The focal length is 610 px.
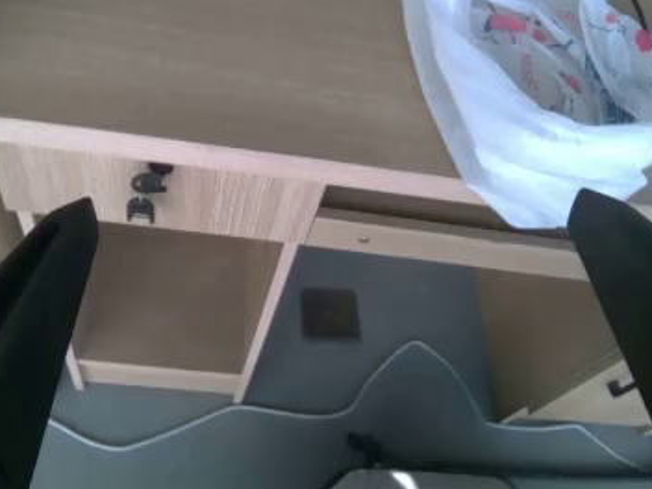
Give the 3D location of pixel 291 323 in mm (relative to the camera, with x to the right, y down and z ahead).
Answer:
(-69, 155, 1181)

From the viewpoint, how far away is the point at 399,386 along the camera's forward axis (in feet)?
3.79

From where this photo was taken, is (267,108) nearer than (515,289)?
Yes

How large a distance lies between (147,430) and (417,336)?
0.55 metres

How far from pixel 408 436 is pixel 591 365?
0.34m

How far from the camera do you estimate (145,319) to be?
3.305ft

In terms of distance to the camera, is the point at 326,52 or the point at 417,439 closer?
the point at 326,52

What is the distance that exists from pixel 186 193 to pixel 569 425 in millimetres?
949

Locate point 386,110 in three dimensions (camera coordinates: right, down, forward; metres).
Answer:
(0.051, -0.115, 0.523)

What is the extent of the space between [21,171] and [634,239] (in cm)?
50.5

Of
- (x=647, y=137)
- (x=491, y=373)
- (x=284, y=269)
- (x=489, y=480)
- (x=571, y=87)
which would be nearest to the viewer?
(x=647, y=137)

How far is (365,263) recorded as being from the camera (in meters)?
1.29

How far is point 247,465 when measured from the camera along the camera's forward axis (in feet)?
3.38

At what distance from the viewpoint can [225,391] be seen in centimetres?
107.5

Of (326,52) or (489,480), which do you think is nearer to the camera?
(326,52)

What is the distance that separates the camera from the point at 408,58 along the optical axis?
0.56m

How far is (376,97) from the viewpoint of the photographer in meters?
0.53

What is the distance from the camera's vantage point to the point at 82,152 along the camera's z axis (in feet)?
1.49

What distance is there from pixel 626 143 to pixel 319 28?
0.28 metres

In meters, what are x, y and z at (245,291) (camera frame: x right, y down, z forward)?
(-0.144, 0.084, 1.057)

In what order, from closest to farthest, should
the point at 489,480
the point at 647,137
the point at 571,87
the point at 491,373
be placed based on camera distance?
the point at 647,137 → the point at 571,87 → the point at 489,480 → the point at 491,373

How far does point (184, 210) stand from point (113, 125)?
0.12 metres

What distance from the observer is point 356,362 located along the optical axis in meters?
1.17
